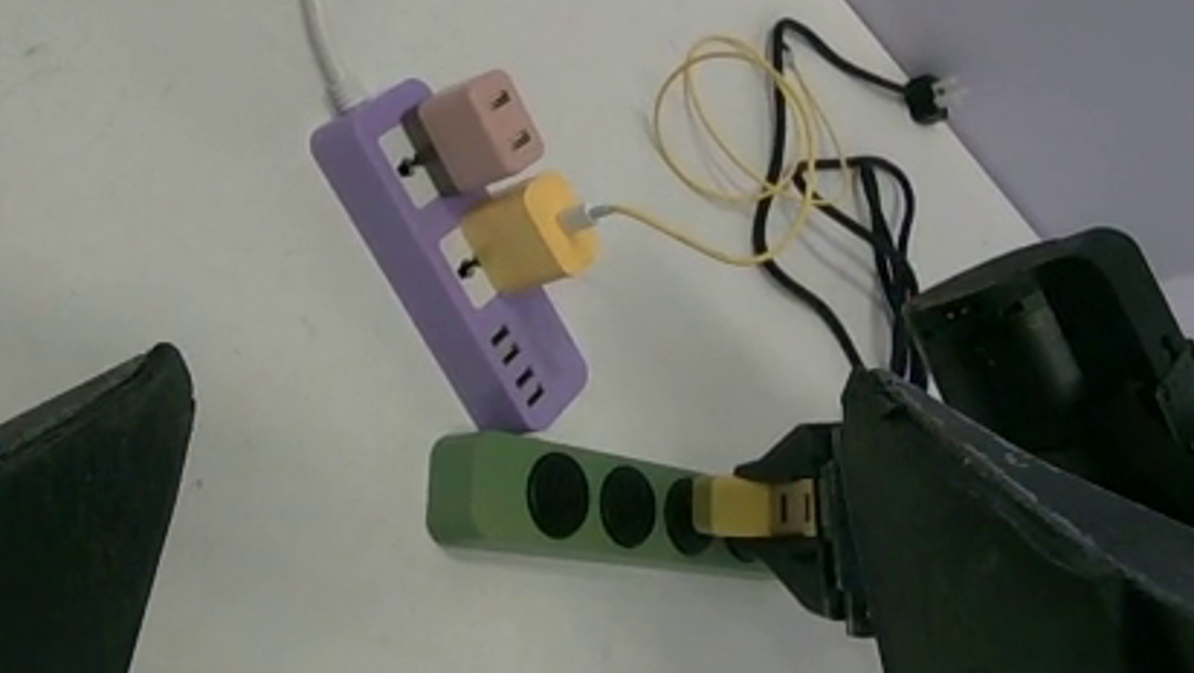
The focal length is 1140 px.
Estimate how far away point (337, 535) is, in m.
0.443
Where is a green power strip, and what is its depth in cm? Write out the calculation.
Position in the image: (525, 494)
Edge pixels: (593, 558), (604, 454)
Size in pixels = √((604 − 593)² + (558 − 454)²) = 105 px
Real size ≈ 4.6 cm
Depth = focal length × real size / size in pixels = 1140 × 4.6 / 105 = 49.9 cm
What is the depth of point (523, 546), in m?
0.483
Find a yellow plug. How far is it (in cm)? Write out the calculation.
Position in the image: (534, 239)
Edge pixels: (505, 188), (554, 280)
Size in pixels = √((554 − 505)² + (280 − 188)²) = 104 px
Real size ≈ 4.3 cm
Depth = focal length × real size / size in pixels = 1140 × 4.3 / 104 = 47.1 cm
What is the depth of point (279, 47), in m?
0.473
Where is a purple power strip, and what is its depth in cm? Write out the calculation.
Position in the image: (508, 355)
Edge pixels: (360, 104), (546, 425)
Size in pixels = √((546 − 360)² + (425 − 104)²) = 371 px
Real size ≈ 15.8 cm
Depth = focal length × real size / size in pixels = 1140 × 15.8 / 371 = 48.5 cm
